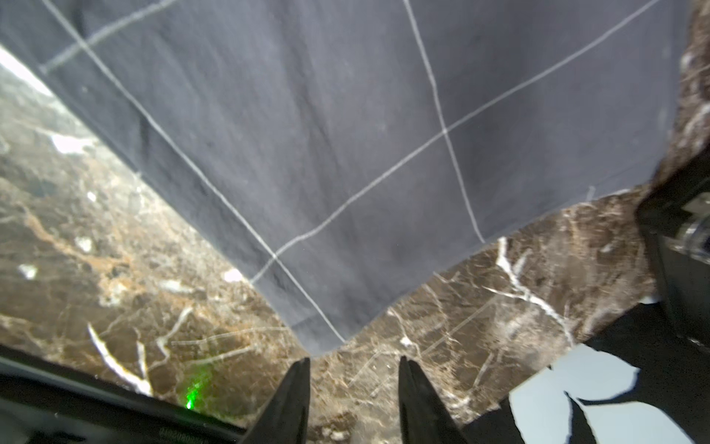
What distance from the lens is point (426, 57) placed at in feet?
0.335

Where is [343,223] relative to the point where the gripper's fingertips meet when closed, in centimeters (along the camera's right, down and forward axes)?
(-0.5, -5.2, 3.4)

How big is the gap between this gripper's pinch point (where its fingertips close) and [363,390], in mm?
119

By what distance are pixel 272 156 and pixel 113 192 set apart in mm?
67

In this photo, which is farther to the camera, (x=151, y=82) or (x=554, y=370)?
(x=554, y=370)

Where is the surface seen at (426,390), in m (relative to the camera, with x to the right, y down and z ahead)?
(0.022, 0.046, 0.074)

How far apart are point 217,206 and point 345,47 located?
8.1 cm

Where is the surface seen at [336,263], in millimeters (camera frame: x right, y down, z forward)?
(-8, 20, 139)

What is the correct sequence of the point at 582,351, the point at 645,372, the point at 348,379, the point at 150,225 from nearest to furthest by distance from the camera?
the point at 150,225 < the point at 348,379 < the point at 645,372 < the point at 582,351

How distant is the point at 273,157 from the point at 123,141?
5.5 centimetres

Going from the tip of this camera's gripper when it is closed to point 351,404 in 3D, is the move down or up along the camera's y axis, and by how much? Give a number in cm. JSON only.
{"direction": "down", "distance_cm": 8.1}

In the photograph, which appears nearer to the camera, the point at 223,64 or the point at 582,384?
the point at 223,64

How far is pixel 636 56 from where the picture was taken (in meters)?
0.121

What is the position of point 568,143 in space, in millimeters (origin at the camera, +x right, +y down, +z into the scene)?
(117, -42, 134)

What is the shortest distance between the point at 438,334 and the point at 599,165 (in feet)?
0.460

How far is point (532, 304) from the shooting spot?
7.58 inches

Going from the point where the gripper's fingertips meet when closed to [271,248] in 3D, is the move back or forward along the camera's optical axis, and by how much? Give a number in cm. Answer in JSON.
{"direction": "forward", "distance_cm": 3.2}

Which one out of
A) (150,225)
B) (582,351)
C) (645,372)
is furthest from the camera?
(582,351)

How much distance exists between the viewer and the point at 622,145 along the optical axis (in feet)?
0.464

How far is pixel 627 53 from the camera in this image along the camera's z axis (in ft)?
0.391

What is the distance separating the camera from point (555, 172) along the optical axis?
0.463 feet

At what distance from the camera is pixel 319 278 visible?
14.1cm

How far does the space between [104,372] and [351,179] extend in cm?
16.9

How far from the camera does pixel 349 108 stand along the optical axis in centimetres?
10.2

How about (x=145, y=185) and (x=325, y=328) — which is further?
(x=325, y=328)

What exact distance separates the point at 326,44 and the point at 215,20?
0.120ft

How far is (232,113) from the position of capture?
0.307 ft
